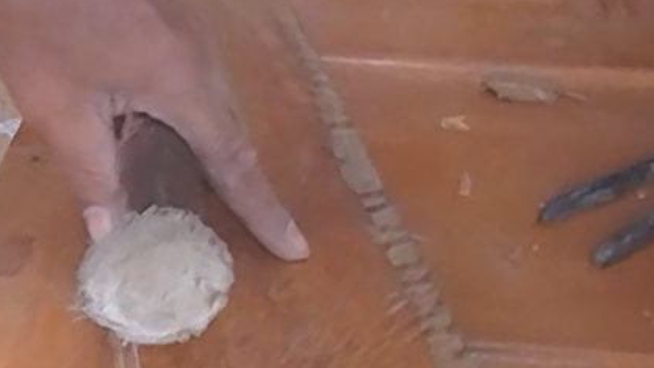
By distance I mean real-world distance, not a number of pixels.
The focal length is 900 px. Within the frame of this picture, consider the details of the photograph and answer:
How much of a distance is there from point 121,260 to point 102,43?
0.10m

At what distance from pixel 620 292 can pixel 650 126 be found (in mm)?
155

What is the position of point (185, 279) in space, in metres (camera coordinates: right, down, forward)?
(-0.046, 0.031, 0.293)

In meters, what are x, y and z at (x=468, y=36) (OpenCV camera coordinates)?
(0.095, -0.098, 0.600)

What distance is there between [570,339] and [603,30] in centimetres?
29.5

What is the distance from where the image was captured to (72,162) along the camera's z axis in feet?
1.20

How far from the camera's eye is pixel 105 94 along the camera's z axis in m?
0.36

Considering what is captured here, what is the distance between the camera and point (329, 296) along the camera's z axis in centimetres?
35.8

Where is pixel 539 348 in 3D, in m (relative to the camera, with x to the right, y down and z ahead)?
(0.096, 0.074, 0.400)

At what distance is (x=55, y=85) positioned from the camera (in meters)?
0.36

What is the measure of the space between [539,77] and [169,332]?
346 millimetres

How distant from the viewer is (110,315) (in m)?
0.30

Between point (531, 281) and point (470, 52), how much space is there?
8.07 inches

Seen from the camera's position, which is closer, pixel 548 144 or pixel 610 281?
pixel 610 281

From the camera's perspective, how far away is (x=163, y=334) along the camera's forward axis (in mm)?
306

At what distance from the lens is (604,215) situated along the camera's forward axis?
1.539ft

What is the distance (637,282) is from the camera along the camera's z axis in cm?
43.4

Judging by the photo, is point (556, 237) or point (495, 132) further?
point (495, 132)

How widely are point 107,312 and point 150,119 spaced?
0.09 meters

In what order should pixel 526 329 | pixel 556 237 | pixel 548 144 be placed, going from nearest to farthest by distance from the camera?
pixel 526 329 → pixel 556 237 → pixel 548 144

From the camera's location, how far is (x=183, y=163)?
36.3 cm

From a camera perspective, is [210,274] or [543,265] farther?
[543,265]

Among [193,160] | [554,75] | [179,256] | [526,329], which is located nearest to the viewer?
[179,256]
